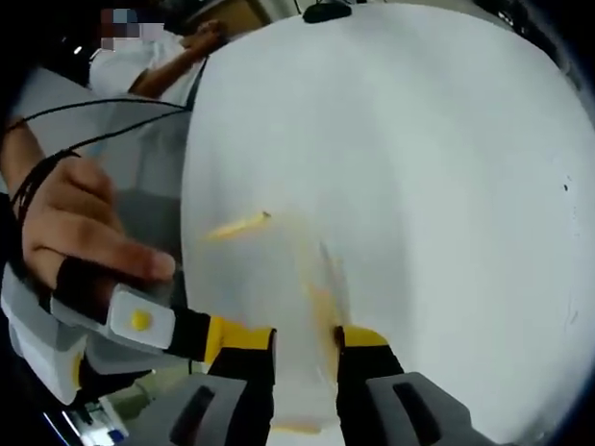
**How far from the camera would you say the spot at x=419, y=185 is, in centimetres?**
17.3 centimetres

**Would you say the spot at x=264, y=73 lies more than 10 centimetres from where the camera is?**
yes

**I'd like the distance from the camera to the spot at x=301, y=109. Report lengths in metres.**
0.227 metres

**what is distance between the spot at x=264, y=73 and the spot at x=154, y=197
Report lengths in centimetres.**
26.6 centimetres

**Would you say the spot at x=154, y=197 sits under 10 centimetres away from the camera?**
no

